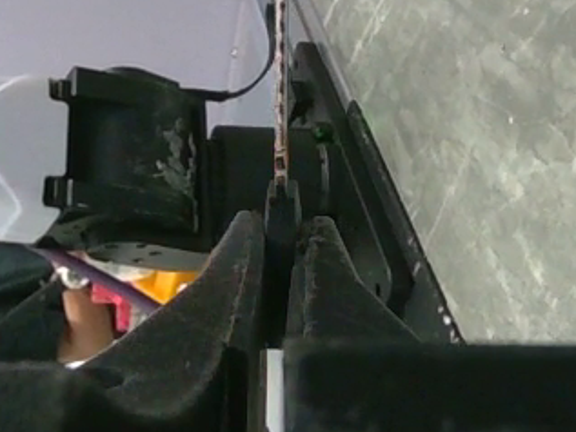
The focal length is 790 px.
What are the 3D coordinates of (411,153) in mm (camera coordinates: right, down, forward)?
(54, -27, 338)

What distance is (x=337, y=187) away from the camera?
39.2 centimetres

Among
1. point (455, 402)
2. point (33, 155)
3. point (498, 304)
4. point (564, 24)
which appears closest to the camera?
point (455, 402)

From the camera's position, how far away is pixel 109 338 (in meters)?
1.54

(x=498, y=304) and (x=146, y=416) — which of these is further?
(x=498, y=304)

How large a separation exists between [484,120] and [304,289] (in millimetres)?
191

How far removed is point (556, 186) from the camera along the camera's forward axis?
0.767ft

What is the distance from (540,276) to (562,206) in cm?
2.5

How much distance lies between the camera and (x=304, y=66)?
46.4 cm

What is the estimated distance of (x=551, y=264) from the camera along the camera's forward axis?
238 millimetres

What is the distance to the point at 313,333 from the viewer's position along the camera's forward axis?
8.7 cm

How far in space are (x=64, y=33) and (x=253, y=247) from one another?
1.903 feet

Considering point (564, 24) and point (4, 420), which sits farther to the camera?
point (564, 24)

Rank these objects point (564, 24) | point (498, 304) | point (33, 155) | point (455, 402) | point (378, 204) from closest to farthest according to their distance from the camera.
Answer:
1. point (455, 402)
2. point (564, 24)
3. point (498, 304)
4. point (33, 155)
5. point (378, 204)

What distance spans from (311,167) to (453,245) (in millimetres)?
114

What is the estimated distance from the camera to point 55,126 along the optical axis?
13.47 inches

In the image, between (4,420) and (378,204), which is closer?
(4,420)

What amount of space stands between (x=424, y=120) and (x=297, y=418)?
11.85 inches

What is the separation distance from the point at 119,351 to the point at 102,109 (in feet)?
0.94

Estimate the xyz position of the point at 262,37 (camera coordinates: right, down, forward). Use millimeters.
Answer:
(-19, -139, 604)

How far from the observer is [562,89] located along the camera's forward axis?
231 mm

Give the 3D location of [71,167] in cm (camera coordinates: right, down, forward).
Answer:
(-9.3, -2.1, 34.6)

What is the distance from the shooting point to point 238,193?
1.255ft
